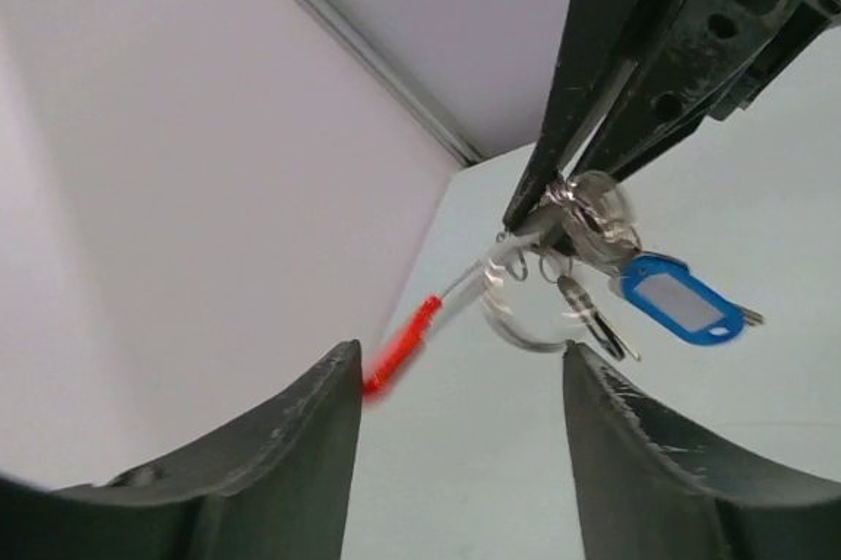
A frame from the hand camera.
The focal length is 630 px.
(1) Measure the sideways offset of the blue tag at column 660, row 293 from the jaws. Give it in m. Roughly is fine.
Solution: Roughly 0.06 m to the right for the blue tag at column 660, row 293.
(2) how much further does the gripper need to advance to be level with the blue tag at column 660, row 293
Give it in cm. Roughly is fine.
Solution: Around 5 cm to go.
